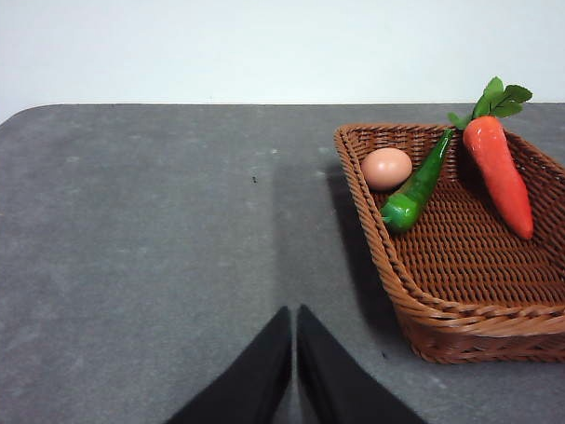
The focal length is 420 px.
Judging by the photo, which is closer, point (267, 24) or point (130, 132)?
point (130, 132)

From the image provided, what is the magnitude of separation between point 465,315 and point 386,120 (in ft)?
1.664

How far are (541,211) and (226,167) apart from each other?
0.335 meters

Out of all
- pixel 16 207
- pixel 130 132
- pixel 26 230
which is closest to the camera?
pixel 26 230

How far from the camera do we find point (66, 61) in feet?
2.196

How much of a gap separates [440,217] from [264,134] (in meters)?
0.301

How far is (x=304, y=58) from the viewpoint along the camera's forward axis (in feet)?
2.284

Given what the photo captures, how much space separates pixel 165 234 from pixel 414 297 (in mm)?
243

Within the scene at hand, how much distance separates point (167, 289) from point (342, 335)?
0.448 feet

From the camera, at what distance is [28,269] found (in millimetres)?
344

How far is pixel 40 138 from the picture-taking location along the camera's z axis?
58.4 cm

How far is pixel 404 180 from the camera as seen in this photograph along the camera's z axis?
432 mm

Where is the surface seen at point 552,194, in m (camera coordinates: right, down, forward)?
(0.239, -0.016, 0.370)

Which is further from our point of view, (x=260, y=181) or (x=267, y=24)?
(x=267, y=24)

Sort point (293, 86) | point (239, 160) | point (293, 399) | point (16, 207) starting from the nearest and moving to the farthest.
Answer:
point (293, 399) → point (16, 207) → point (239, 160) → point (293, 86)

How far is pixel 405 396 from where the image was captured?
24.7 cm

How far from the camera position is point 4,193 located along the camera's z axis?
1.473ft

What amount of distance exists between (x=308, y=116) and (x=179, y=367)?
50.1 centimetres

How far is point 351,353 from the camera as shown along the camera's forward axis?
0.274 meters

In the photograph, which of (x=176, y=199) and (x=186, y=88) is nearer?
(x=176, y=199)

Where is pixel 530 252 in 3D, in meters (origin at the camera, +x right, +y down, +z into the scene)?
(0.211, 0.034, 0.356)

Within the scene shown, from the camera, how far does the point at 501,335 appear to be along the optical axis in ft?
0.691

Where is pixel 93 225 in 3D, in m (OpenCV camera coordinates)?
(-0.175, 0.012, 0.400)
